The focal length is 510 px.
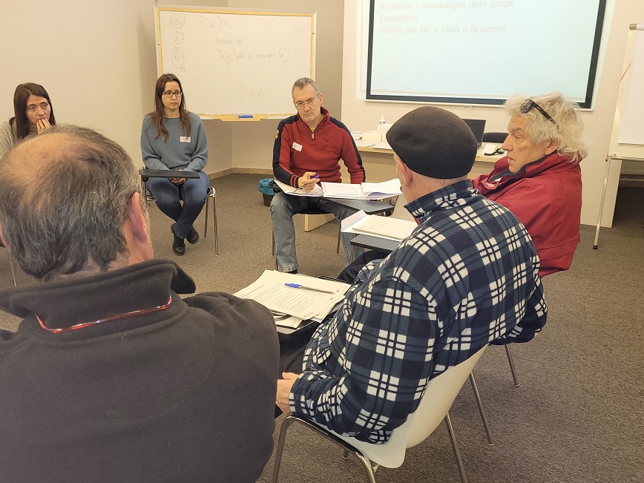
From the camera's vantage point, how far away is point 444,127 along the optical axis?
44.2 inches

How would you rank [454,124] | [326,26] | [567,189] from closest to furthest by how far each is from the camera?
[454,124] → [567,189] → [326,26]

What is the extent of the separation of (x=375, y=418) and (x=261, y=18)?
485 centimetres

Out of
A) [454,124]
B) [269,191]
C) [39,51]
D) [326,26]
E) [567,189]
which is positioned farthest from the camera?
[326,26]

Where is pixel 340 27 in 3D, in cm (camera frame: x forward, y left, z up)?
(573, -21, 243)

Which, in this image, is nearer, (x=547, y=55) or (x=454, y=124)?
(x=454, y=124)

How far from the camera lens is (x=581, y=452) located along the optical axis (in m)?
1.85

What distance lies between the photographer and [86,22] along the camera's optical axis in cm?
437

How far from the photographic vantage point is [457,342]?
3.43ft

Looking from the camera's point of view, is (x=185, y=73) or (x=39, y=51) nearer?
(x=39, y=51)

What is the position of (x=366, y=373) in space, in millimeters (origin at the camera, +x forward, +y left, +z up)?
(1023, -89, -267)

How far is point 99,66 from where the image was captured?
456cm

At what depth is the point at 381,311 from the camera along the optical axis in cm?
101

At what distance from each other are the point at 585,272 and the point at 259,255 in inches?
89.5

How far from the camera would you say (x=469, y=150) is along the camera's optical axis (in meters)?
1.13

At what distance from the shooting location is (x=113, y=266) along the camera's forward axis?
0.81 m

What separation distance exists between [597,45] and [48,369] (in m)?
4.75

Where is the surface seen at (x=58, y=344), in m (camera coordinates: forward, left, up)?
(0.66, 0.34, -0.13)

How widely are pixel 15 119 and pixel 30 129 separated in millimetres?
119

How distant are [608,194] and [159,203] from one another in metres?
3.74

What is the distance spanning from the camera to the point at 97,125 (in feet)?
15.3

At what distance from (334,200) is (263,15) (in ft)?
9.82

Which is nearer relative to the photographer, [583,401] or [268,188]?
[583,401]
